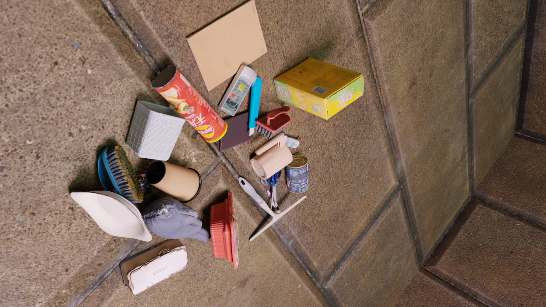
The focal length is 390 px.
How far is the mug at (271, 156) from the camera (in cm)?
118.1
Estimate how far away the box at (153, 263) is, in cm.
105.3
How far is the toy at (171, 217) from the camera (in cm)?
98.0
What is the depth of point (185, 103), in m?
0.906
